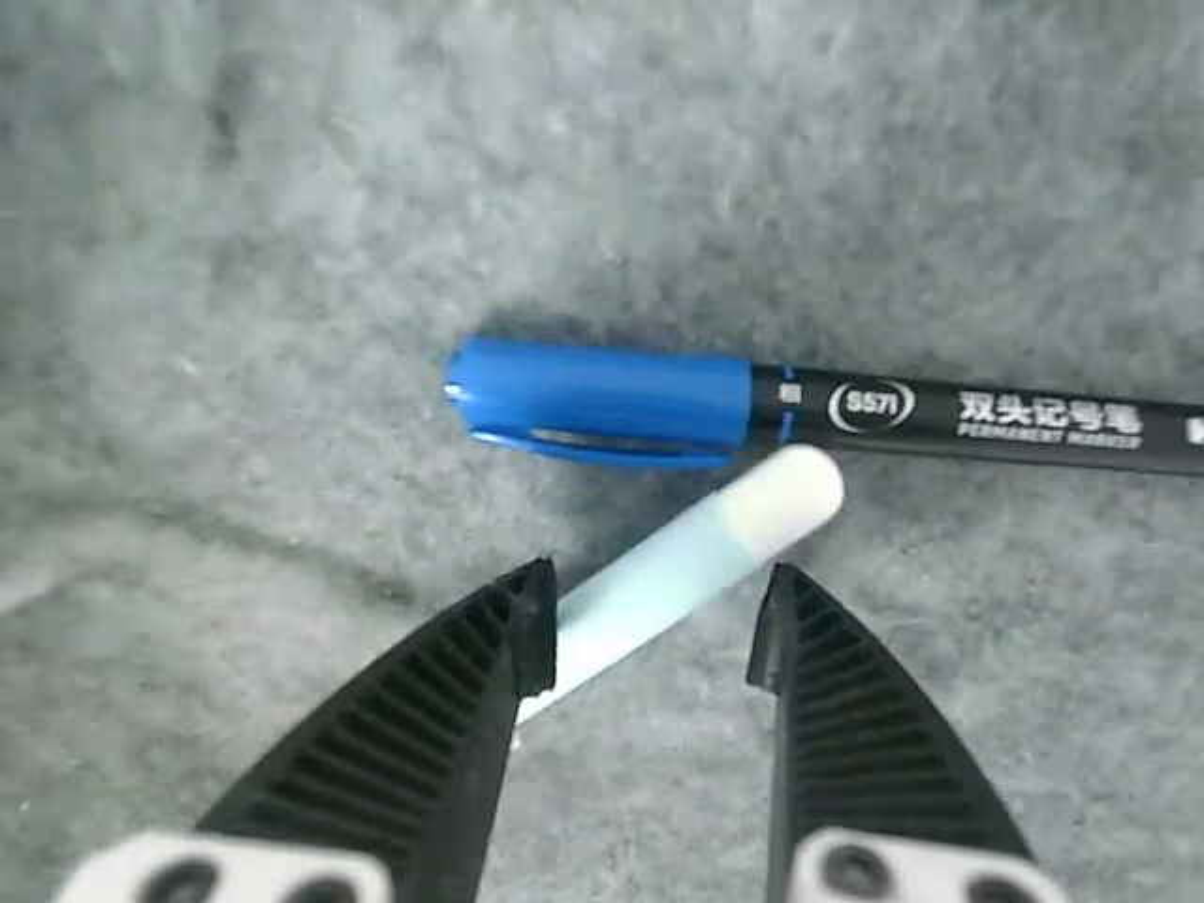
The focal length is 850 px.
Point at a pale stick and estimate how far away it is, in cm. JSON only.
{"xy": [725, 537], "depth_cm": 12.1}
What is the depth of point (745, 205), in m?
0.111
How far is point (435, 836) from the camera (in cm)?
8.4
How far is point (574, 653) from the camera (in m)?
0.132
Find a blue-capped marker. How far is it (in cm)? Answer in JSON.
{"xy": [621, 399], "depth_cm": 11.9}
